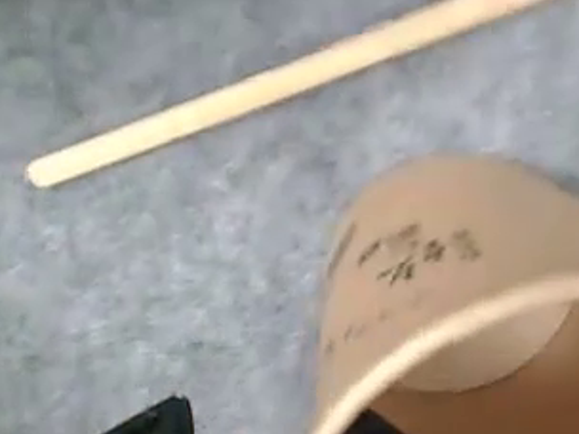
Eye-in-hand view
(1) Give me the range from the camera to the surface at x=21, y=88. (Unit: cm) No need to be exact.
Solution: Looks like 17 centimetres.
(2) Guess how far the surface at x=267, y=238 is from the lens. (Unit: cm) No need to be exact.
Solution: 19 centimetres from the camera.
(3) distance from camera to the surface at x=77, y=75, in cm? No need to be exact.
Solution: That's 17 centimetres.
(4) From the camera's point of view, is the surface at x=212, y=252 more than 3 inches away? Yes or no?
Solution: Yes.
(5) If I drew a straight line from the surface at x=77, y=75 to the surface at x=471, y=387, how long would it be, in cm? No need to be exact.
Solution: Just about 11 centimetres.
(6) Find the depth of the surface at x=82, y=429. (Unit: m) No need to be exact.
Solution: The camera is 0.20 metres from the surface at x=82, y=429.
